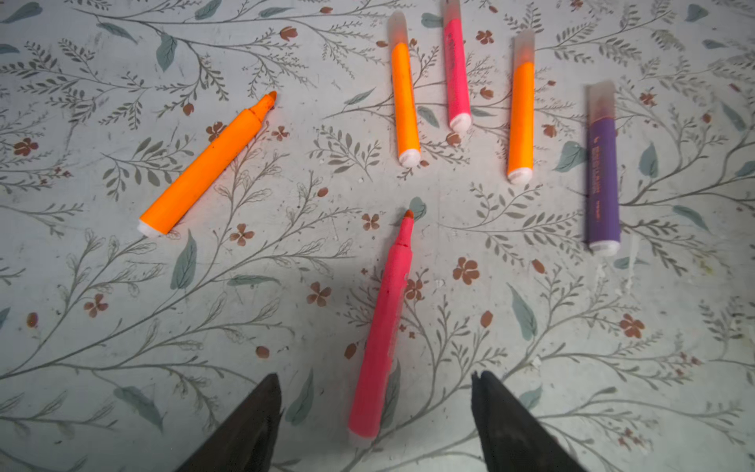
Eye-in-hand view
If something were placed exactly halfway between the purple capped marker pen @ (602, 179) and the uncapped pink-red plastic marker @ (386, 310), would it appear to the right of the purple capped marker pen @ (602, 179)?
no

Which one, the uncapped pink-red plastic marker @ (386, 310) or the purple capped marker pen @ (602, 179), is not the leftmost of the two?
the purple capped marker pen

